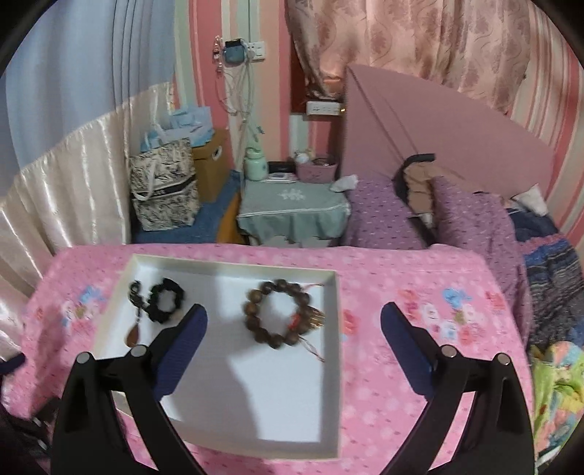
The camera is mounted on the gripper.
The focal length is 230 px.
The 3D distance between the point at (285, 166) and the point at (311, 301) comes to 92 cm.
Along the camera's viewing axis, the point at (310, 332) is 27 cm out.
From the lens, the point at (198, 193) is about 87 cm away.
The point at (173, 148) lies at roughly 64 cm from the camera.
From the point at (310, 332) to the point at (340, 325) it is 5 cm.
